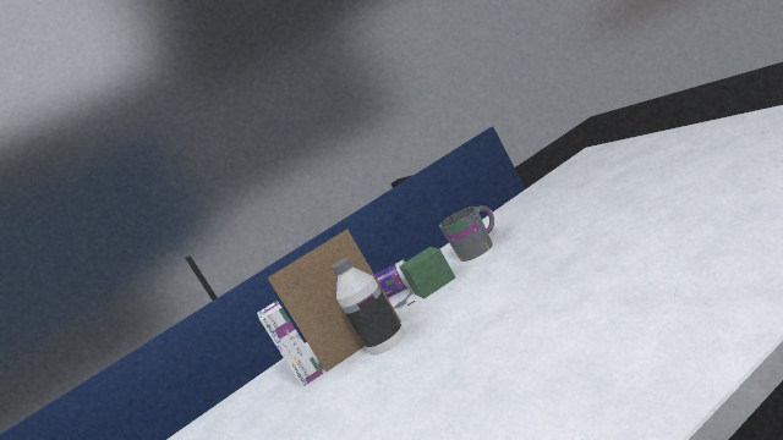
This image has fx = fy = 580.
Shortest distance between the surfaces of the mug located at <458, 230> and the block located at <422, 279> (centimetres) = 4
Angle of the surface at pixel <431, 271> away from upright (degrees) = 0
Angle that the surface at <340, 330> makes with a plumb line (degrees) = 0
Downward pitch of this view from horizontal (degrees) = 10
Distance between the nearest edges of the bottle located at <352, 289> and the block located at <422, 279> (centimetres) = 9
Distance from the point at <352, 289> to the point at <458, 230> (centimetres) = 27
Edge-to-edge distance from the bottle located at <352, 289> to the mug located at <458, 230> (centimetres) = 21
